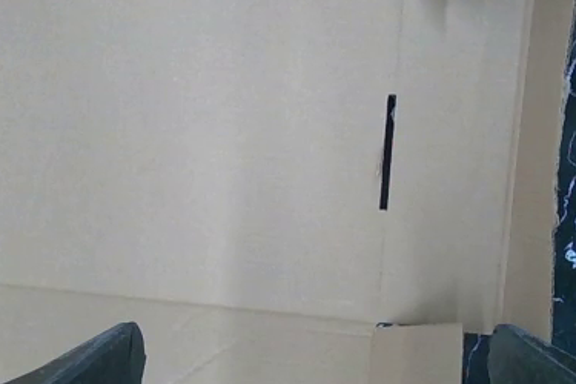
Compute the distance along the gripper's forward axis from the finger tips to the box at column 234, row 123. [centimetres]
around 18.7 centimetres
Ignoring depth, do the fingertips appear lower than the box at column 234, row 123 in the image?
yes
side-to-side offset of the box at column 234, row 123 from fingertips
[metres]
0.045 metres left
